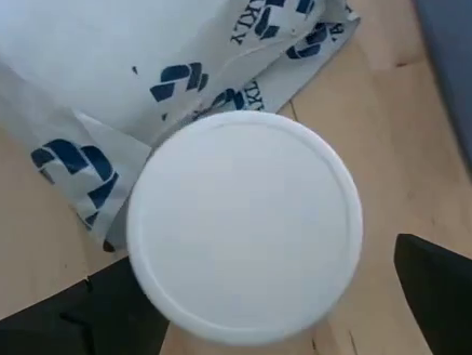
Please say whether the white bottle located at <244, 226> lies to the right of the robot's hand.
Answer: no
